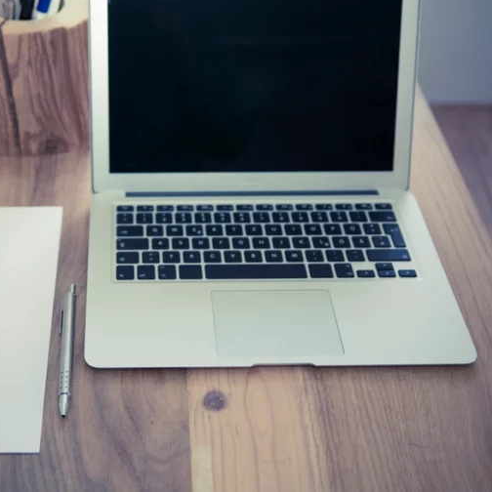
Question: So how far away from us is the laptop keyboard in this picture (cm)? Roughly is fine. Digits only.
Answer: 105

Question: So how far away from us is the silver pen at (66,349) in this picture (cm)? Roughly is fine. Digits only.
Answer: 97

Question: So how far away from us is the laptop at (258,176) in this picture (cm)? Roughly is fine. Digits only.
Answer: 110

Question: So how far away from us is the spot at pixel (250,154) in this picture (cm)? Roughly is fine. Digits only.
Answer: 110

Question: So how far away from us is the wooden pen holder in this picture (cm)? Roughly is fine. Digits only.
Answer: 113

Question: So how far away from us is the spot at pixel (400,88) in this picture (cm)? Roughly is fine. Digits only.
Answer: 108

Question: What's the distance from my viewpoint to the spot at pixel (214,388) (cm)? Roughly is fine. Digits only.
Answer: 95

